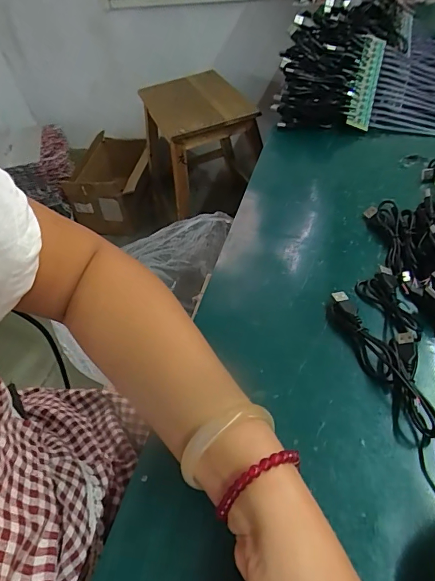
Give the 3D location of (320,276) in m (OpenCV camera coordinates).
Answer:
(0.101, -0.014, 0.390)

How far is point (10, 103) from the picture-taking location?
1.58 meters

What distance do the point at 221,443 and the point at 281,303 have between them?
0.19m

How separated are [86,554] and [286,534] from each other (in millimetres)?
188

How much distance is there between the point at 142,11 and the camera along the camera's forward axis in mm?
1208

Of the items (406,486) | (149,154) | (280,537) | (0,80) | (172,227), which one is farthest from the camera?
(0,80)

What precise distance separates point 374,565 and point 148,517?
0.466 feet

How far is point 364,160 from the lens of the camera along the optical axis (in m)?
0.52

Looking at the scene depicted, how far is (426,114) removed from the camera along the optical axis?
1.871 feet

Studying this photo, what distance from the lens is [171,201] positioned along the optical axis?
144.7cm

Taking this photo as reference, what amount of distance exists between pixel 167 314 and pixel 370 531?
7.40 inches

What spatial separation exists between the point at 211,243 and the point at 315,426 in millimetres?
439

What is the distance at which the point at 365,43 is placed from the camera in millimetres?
567

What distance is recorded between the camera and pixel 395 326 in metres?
0.35

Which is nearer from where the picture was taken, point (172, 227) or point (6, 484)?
point (6, 484)

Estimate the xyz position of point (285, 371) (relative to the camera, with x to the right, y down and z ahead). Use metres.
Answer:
(0.056, 0.066, 0.329)

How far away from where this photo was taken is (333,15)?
0.60 meters

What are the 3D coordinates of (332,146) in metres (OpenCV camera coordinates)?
(0.161, -0.201, 0.561)

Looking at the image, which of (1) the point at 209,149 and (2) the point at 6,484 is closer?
(2) the point at 6,484

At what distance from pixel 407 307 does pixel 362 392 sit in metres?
0.09

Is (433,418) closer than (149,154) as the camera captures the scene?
Yes

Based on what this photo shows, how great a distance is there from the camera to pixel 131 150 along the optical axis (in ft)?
5.30

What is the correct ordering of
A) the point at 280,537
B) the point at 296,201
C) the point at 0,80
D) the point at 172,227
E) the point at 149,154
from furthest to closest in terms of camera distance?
the point at 0,80
the point at 149,154
the point at 172,227
the point at 296,201
the point at 280,537
